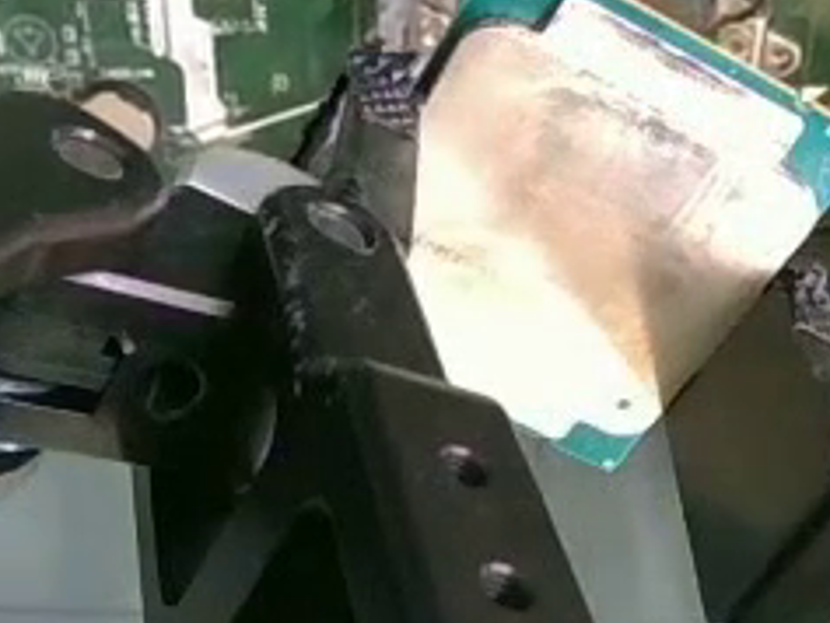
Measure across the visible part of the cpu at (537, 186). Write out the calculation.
Actual size: about 3.9 cm
Opposite edges: (419, 117), (745, 309)
Size in pixels = sqrt((745 - 419)^2 + (309 - 117)^2) = 378 px
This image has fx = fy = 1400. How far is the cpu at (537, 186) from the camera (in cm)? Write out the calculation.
Distance from the camera = focal length * actual size / size in pixels = 1400 * 3.9 / 378 = 14.4 cm
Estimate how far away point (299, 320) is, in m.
0.099
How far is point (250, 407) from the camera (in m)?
0.108
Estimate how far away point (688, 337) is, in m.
0.144
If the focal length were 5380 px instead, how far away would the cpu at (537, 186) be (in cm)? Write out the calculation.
Distance from the camera = focal length * actual size / size in pixels = 5380 * 3.9 / 378 = 55.5 cm
